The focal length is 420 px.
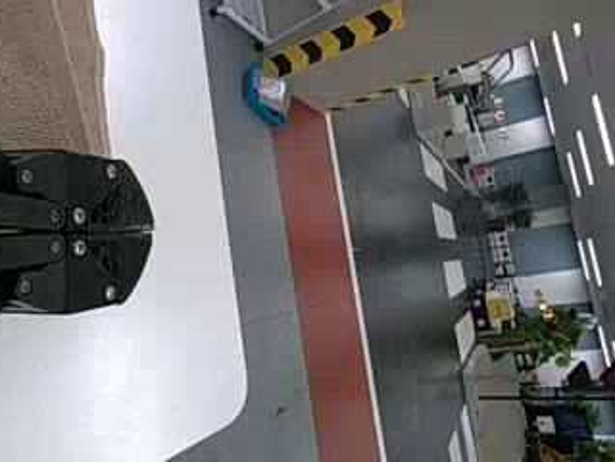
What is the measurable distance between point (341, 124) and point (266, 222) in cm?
162.8

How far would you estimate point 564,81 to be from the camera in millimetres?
9274

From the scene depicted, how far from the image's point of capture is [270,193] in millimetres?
2162

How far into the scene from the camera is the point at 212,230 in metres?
0.441

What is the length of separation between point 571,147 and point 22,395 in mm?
12229

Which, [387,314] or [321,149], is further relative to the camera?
[387,314]

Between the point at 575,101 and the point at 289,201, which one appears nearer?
the point at 289,201

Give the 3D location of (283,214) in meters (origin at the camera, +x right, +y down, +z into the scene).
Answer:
(-0.132, -0.088, 2.246)

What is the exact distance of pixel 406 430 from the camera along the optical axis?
3411 millimetres

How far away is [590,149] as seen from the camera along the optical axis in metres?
8.394

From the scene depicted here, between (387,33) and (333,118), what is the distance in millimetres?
1177

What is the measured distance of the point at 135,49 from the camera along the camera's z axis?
0.394 meters

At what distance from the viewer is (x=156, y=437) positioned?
0.328 m

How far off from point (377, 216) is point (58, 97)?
3636 millimetres

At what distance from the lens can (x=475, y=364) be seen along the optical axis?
6790mm

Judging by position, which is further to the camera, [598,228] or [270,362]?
[598,228]

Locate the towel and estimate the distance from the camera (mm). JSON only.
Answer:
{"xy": [24, 76], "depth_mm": 274}

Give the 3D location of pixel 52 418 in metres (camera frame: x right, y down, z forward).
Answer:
(-0.165, 0.122, 0.263)
